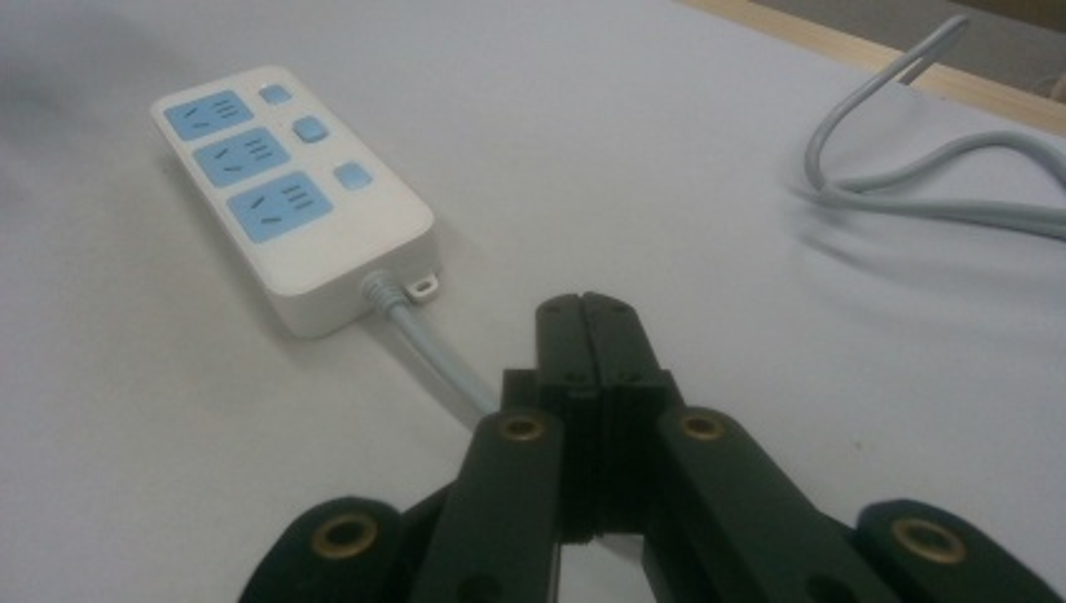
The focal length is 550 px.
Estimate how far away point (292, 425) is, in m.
0.198
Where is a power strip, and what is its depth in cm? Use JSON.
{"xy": [328, 222], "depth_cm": 22.1}
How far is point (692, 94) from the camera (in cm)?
34.5
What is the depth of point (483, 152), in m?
0.301
